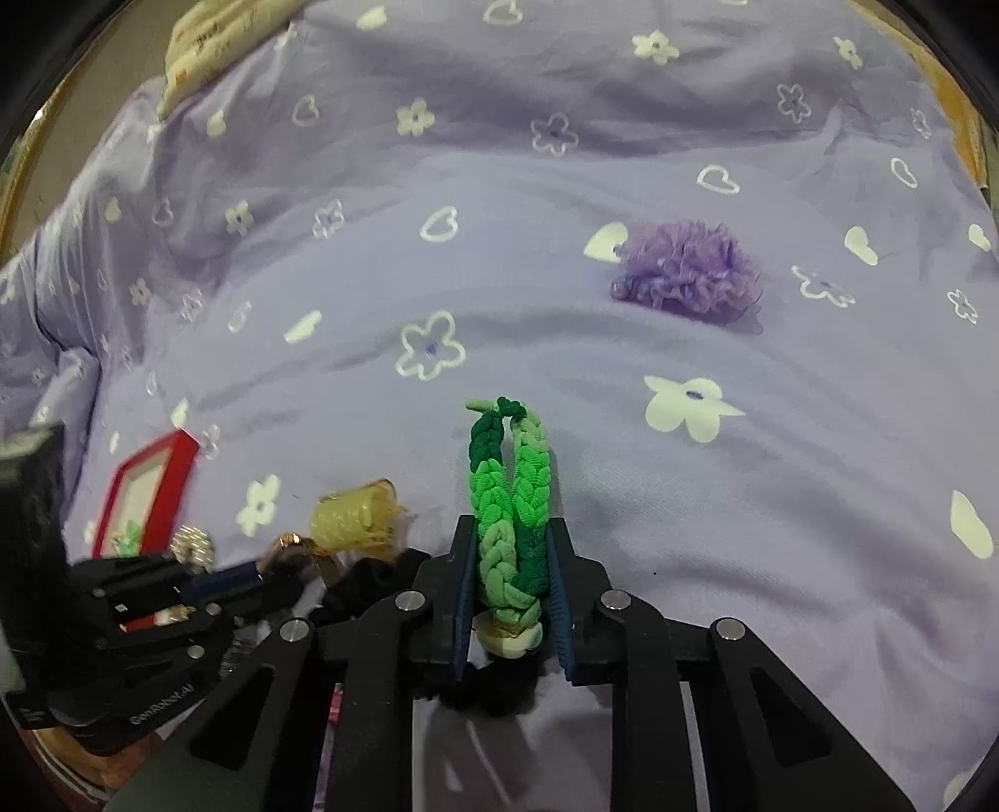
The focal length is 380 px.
Can the hand, opened 1 cm, get around the green braid? Return a boolean.
Answer:
false
So which is further, the lilac bedspread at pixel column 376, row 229 or the green braid? Tell me briefly.
Answer:
The lilac bedspread.
